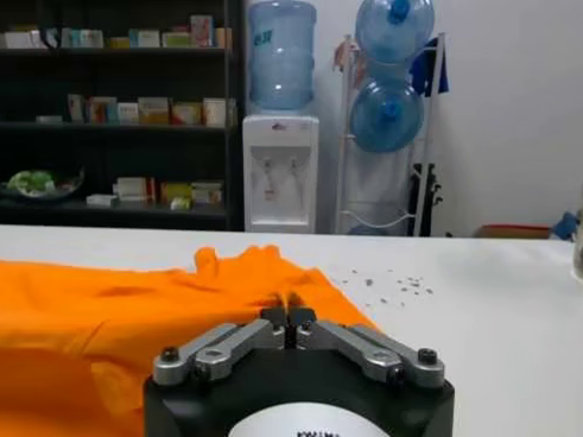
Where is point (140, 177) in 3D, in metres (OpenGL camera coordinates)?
(-0.731, 0.198, -1.857)

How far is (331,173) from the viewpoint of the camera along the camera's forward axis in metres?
1.905

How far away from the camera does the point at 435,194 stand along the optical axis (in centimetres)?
191.5

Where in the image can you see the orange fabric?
(61,322)

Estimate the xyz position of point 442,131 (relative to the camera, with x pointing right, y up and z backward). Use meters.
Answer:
(0.681, 0.396, -1.830)

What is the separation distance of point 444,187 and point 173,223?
4.372 feet

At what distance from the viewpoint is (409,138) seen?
1469mm

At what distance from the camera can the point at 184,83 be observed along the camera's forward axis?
181.8 centimetres

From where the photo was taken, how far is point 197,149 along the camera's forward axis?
189.3 centimetres

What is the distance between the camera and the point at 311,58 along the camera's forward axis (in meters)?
1.524

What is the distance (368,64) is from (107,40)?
1.128 m

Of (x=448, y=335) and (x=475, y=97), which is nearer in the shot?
(x=448, y=335)

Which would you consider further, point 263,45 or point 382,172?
point 382,172

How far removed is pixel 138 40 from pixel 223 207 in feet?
2.624

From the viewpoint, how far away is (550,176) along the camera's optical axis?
6.126ft

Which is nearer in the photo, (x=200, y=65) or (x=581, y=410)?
(x=581, y=410)

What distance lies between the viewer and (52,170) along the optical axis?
76.88 inches

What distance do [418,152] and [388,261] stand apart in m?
1.411
